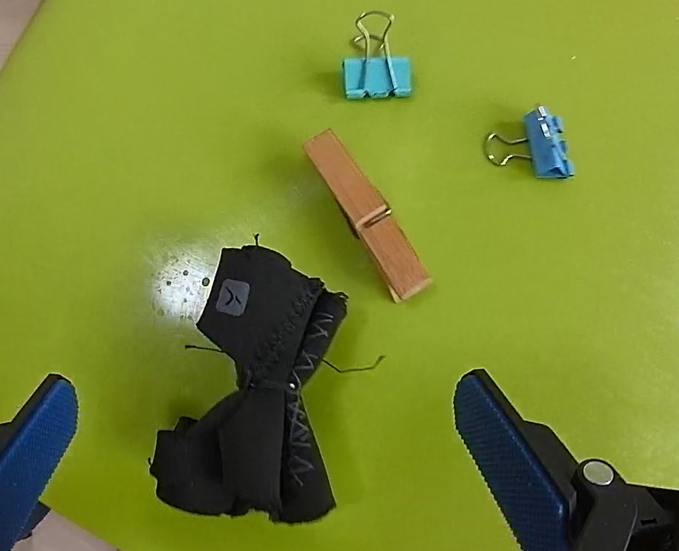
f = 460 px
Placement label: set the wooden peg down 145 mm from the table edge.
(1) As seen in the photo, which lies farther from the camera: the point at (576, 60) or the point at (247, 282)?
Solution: the point at (576, 60)
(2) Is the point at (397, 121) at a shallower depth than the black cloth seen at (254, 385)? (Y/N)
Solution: N
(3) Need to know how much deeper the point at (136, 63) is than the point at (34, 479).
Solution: 93 mm
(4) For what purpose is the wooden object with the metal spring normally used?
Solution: Hanging laundry on a line
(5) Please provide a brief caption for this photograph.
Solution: Assorted clips and black fabric on a green surface
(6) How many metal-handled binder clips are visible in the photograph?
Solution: There are two binder clips.
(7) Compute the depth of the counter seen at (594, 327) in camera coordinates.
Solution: 149 mm
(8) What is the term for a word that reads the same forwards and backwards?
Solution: A palindrome
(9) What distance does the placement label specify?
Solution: 145 mm
